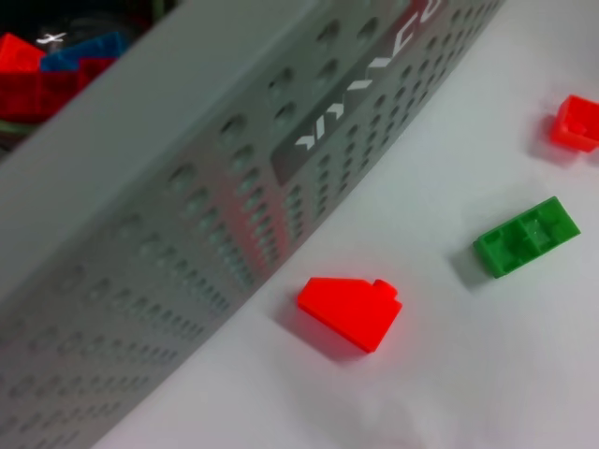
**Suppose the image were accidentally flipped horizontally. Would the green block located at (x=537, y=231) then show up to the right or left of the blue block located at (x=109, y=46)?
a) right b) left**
b

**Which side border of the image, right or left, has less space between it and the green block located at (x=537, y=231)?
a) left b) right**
b

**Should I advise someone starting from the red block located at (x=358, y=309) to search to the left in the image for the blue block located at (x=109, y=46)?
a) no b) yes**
b

